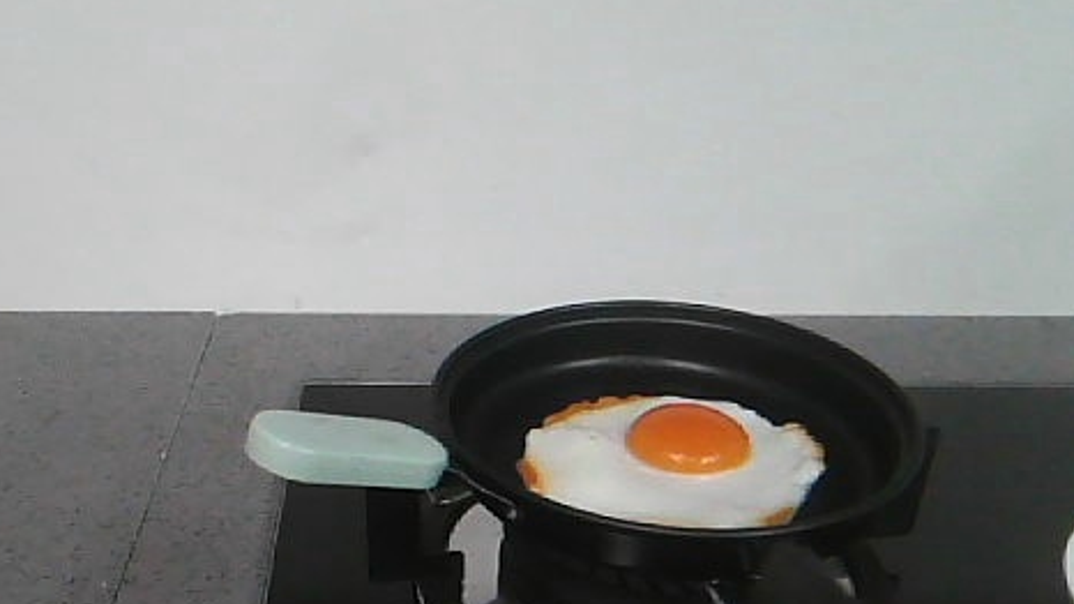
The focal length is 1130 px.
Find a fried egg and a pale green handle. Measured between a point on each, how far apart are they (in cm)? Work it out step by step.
Fried egg: pixel (657, 462), depth ≈ 39.1 cm
Pale green handle: pixel (300, 446), depth ≈ 32.2 cm
Gap across the image ≈ 12.0 cm
Depth gap = 39.1 − 32.2 = 6.9 cm
Total distance = √(gap across the image² + depth gap²) = √(12.0² + 6.9²) = 13.8 cm
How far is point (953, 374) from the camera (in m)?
0.614
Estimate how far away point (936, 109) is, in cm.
62.3
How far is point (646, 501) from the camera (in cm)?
37.2
